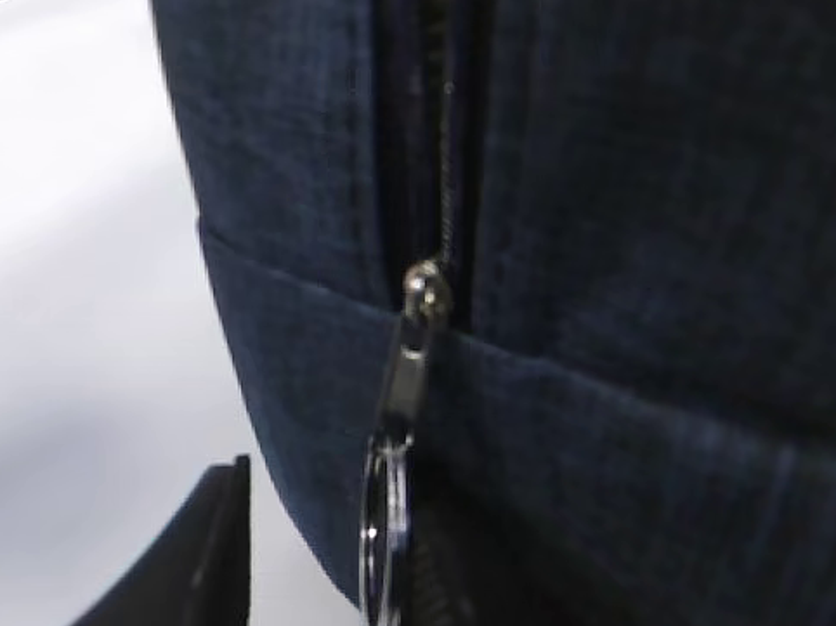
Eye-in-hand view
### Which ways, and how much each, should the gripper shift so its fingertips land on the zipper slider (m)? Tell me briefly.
Move the gripper 0.014 m right, 0.036 m up and 0.006 m back.

